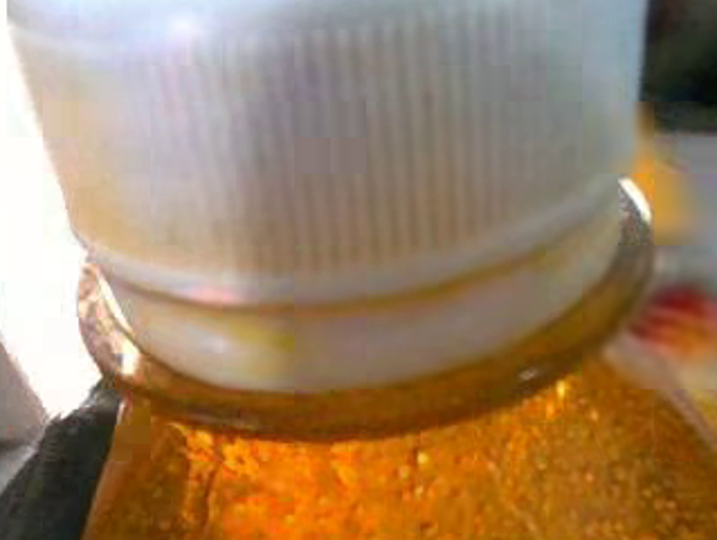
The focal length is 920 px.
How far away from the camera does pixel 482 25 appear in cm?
6.4

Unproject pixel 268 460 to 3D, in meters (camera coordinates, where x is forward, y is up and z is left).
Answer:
(0.060, -0.013, 0.006)

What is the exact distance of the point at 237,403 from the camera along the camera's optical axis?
61 mm

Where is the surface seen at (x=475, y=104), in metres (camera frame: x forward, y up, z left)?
(0.064, 0.011, -0.008)

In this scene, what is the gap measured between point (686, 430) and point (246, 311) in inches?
1.35

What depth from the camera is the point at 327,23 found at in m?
0.061

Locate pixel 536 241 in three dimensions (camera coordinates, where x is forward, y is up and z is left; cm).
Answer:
(6.2, 0.2, -1.2)

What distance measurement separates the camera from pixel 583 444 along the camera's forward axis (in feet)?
0.207

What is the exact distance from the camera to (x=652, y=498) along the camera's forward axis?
6.4 centimetres

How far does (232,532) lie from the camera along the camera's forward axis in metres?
0.060

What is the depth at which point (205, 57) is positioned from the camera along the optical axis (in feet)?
0.200

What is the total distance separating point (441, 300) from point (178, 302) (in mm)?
17

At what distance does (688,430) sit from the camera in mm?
68

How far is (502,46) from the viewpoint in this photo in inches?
2.53

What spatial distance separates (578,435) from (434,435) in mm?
10

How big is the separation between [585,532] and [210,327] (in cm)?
2.9

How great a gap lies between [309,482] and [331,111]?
0.98 inches
